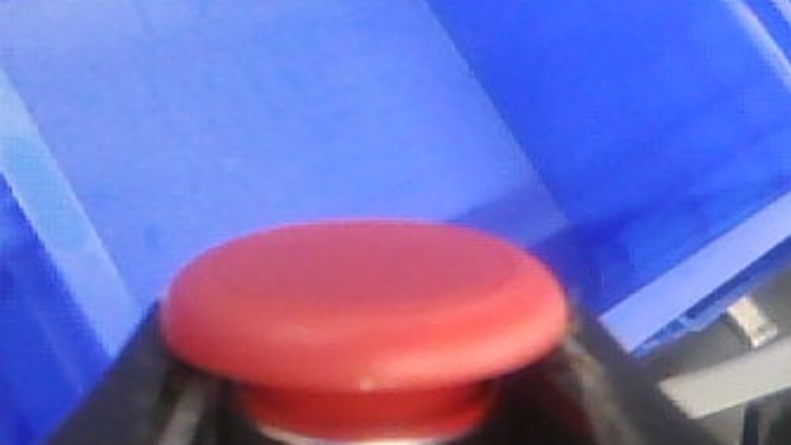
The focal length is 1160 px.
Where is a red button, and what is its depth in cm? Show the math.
Location: (356, 327)
Edges: (164, 330), (564, 330)
Apparent span = 564 - 164 = 400 px
Actual span ≈ 3.1 cm
Distance = focal length * actual span / apparent span = 1160 * 3.1 / 400 = 9.0 cm
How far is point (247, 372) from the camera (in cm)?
8.3
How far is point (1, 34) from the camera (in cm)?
51.7
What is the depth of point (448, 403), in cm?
8.3
